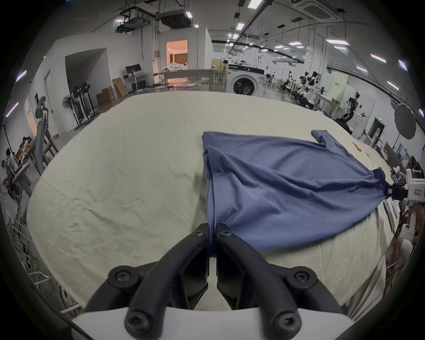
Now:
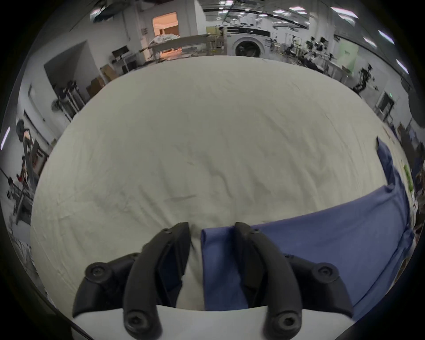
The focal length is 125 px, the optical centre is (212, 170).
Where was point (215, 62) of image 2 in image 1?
[216, 98]
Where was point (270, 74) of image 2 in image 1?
[252, 109]
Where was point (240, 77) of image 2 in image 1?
[231, 110]
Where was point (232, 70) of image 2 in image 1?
[227, 105]
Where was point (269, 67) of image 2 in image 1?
[254, 103]
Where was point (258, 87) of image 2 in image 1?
[240, 117]
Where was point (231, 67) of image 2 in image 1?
[227, 103]
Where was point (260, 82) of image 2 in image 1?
[243, 114]
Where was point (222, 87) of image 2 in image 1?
[218, 115]
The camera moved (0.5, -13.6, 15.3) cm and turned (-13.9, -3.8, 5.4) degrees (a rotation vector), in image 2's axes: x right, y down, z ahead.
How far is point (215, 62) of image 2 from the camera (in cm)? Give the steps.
In image 1: (216, 98)
Lens distortion: too large to triangulate
Depth by eye ~ 40.7 cm
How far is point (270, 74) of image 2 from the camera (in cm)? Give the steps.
In image 1: (252, 109)
Lens distortion: too large to triangulate
Depth by eye ~ 32.3 cm
